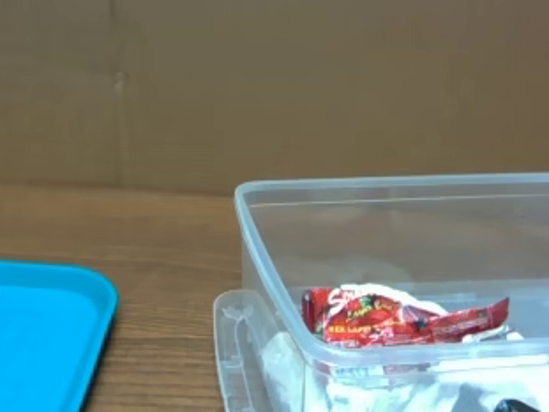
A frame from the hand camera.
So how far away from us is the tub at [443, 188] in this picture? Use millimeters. 433 millimeters
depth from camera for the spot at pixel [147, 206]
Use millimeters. 605 millimeters
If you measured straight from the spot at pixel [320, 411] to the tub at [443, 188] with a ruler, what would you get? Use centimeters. 22.0 centimeters
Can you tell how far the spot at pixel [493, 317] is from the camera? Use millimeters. 380 millimeters
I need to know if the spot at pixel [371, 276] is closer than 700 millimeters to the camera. Yep
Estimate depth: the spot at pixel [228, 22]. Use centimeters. 56.1 centimeters
